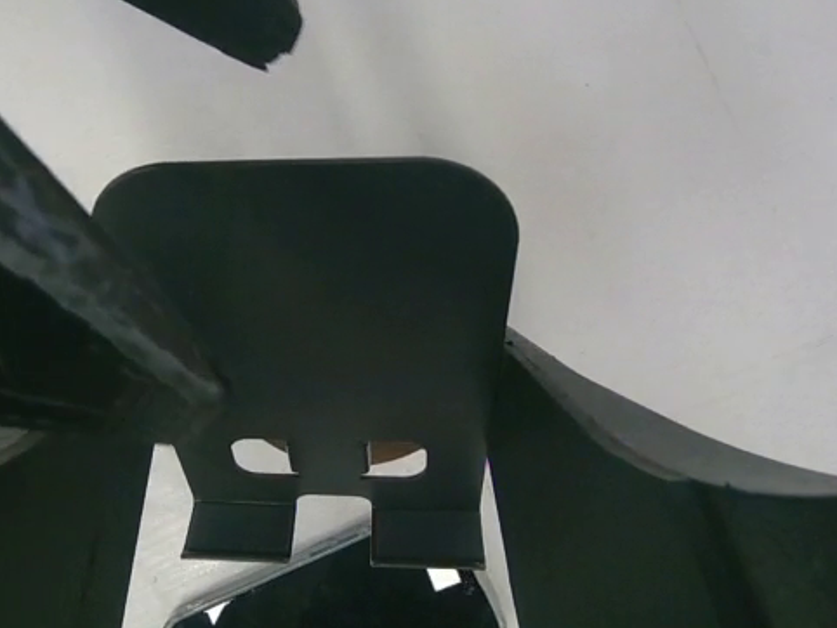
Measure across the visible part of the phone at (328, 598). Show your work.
Actual size ≈ 13.0 cm
Edges: (210, 598), (492, 598)
Size in pixels = 492 − 210 = 282 px
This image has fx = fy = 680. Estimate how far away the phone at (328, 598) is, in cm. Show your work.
Depth = focal length × actual size ÷ size in pixels = 680 × 13.0 ÷ 282 = 31.3 cm
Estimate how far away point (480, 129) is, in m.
0.33
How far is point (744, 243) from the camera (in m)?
0.32
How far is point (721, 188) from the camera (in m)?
0.32
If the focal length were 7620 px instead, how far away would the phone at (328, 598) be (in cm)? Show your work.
Depth = focal length × actual size ÷ size in pixels = 7620 × 13.0 ÷ 282 = 351.3 cm
